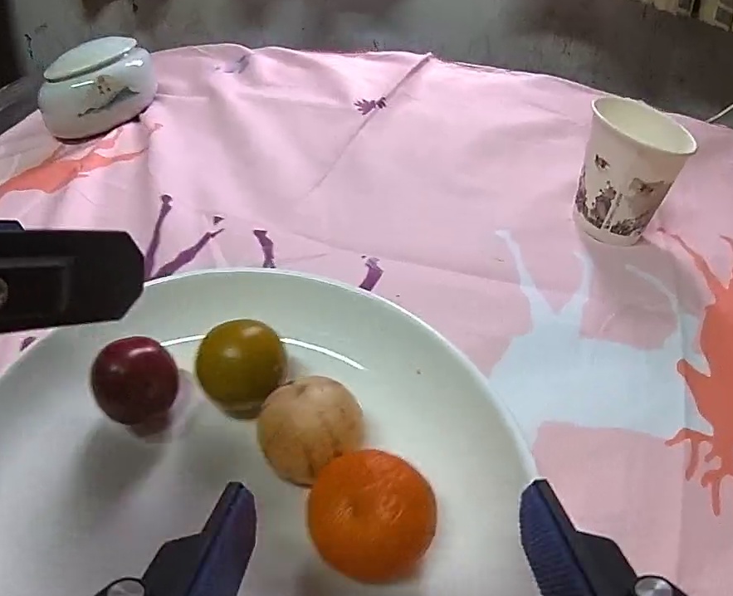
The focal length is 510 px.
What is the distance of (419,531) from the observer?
0.491 feet

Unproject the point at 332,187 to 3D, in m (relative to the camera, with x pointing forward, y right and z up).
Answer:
(0.360, -0.025, 0.080)

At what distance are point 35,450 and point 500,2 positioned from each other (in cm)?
100.9

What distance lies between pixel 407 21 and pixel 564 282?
87.1 centimetres

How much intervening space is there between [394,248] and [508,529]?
7.38 inches

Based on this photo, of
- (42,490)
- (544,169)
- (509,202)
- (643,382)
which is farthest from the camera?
(544,169)

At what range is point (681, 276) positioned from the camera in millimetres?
278

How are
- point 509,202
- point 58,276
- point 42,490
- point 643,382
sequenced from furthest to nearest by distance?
1. point 509,202
2. point 643,382
3. point 42,490
4. point 58,276

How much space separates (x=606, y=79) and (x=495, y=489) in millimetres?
969

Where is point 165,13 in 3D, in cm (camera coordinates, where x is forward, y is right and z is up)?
(106.1, -49.9, 72.0)

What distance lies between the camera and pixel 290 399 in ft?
0.606

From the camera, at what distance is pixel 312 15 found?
991 mm

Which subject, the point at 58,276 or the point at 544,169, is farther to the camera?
the point at 544,169

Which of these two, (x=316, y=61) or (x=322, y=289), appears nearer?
(x=322, y=289)

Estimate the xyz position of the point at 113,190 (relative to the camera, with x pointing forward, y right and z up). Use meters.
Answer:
(0.378, -0.207, 0.093)

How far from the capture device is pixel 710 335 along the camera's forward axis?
0.240m

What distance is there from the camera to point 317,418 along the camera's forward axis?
0.179 m

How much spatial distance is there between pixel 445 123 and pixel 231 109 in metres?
0.202

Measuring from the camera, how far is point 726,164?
1.291 feet

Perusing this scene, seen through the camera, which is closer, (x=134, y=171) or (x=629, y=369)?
(x=629, y=369)

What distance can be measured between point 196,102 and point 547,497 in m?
0.514

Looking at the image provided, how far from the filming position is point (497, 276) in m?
0.287

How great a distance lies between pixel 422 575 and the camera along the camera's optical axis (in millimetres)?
163
